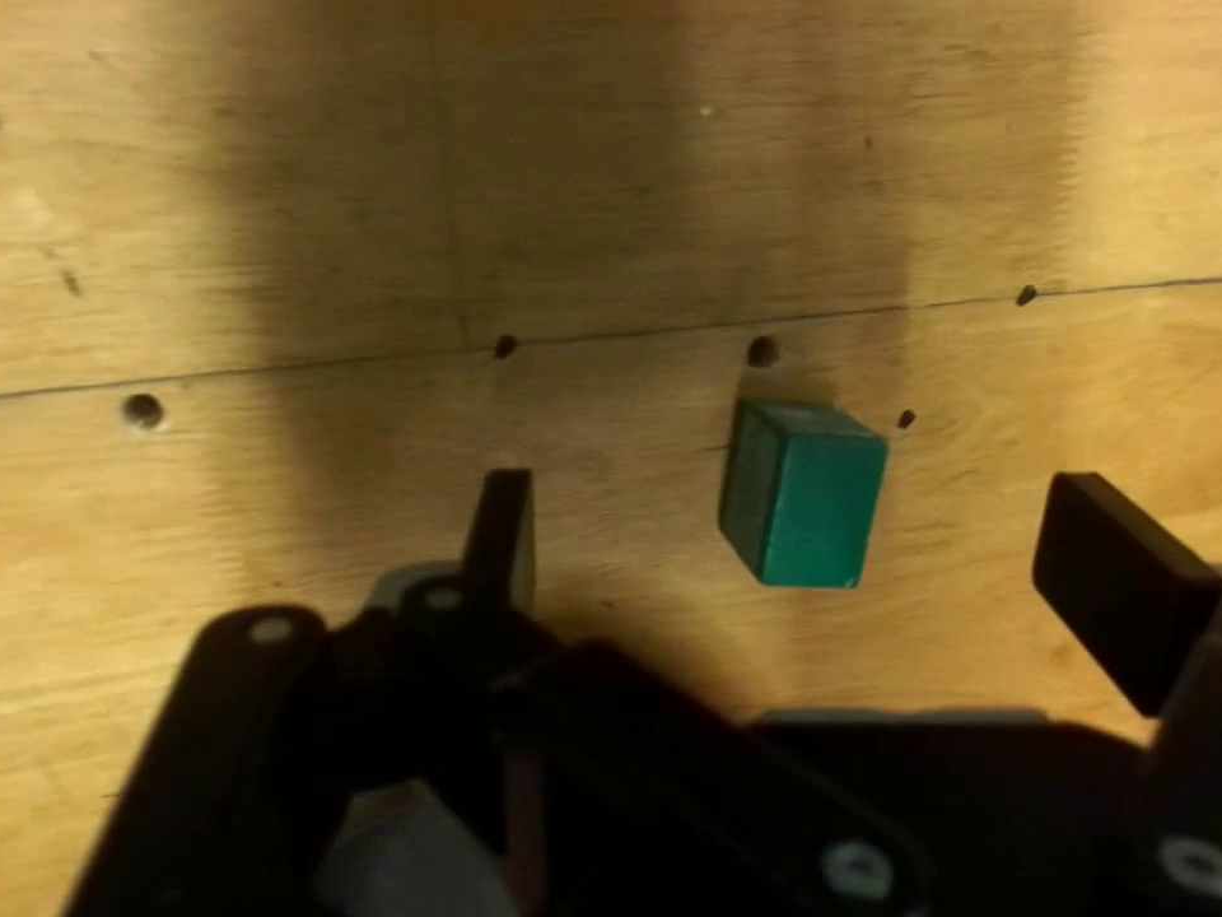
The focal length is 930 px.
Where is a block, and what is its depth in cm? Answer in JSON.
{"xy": [821, 510], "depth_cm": 23.0}
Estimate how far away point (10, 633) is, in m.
0.24
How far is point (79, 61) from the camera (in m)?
0.20
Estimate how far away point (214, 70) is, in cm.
20.9
